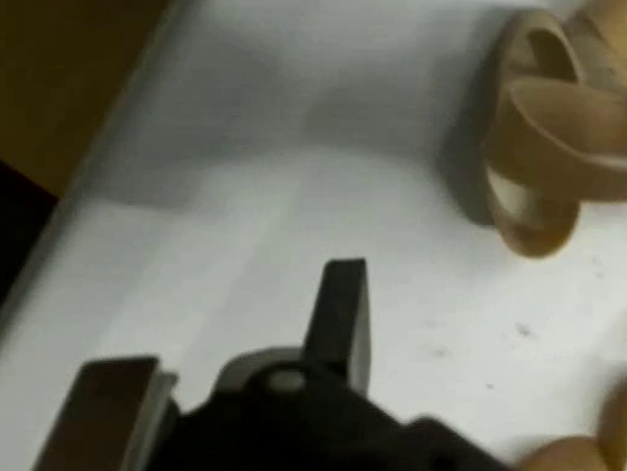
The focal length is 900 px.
estimated depth of the spot at [402, 445]: 3.7 inches
the spot at [84, 80] z-depth: 14.8 inches
the spot at [160, 290] camera distance: 8.9 inches
depth to the spot at [39, 23]: 14.5 inches
the spot at [185, 48] distance from lens: 7.6 inches
distance between the spot at [160, 290] and the spot at [402, 445]: 5.5 inches
